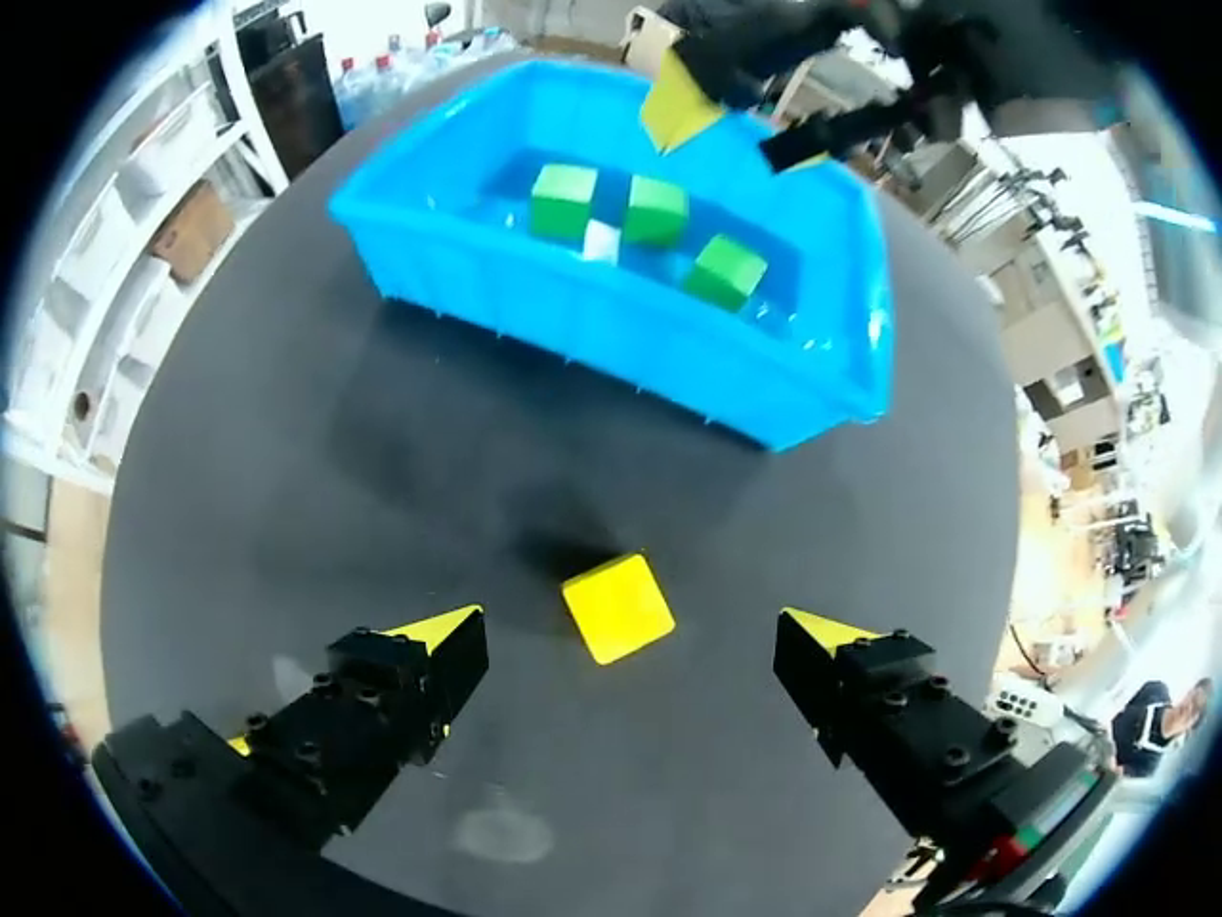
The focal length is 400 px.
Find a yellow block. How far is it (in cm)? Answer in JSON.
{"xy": [617, 606], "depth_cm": 13.1}
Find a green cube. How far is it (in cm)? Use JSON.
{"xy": [728, 272], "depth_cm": 16.8}
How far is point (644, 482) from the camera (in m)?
0.176
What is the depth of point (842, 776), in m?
0.160
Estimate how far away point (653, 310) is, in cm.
11.8
